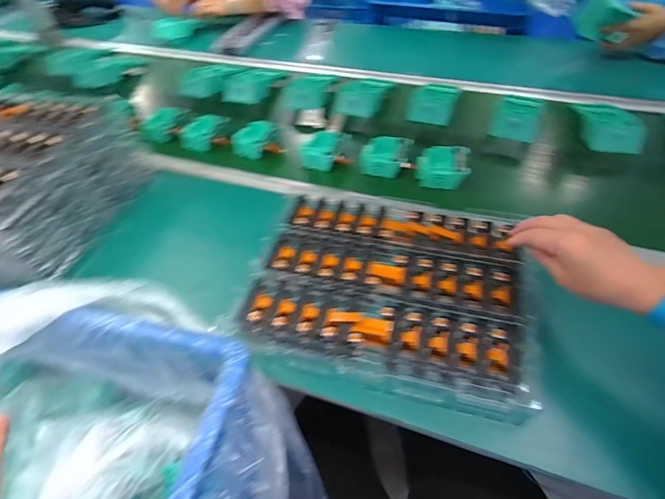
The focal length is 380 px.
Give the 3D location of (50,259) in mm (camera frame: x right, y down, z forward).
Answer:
(-418, 15, 595)

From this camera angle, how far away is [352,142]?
774 mm

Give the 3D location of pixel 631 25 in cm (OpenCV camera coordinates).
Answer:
(80.7, -60.4, 95.3)

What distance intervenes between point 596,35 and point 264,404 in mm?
1091

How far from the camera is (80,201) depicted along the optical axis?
623 millimetres

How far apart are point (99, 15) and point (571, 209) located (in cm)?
178.3

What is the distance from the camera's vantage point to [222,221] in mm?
801

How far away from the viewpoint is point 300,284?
0.503 meters

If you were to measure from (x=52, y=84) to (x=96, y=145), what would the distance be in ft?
1.820

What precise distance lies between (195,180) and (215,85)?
0.291 m

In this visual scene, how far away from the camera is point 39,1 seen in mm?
1313

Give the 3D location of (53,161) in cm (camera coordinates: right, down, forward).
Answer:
(-40.9, -13.0, 58.8)

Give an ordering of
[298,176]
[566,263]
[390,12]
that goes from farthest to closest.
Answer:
[390,12]
[298,176]
[566,263]

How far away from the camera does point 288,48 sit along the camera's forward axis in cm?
114.8

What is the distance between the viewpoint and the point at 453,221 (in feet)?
1.784

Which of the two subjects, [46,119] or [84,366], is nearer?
[84,366]

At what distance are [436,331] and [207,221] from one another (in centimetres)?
54.0

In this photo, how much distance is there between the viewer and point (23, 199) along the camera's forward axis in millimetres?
551

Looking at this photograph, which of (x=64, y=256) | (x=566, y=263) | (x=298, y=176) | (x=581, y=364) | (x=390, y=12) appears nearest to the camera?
(x=566, y=263)

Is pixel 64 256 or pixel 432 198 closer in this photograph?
pixel 64 256

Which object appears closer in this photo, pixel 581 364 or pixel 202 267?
pixel 581 364

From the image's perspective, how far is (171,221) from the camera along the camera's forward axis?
2.506 ft

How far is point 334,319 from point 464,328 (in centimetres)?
15.8
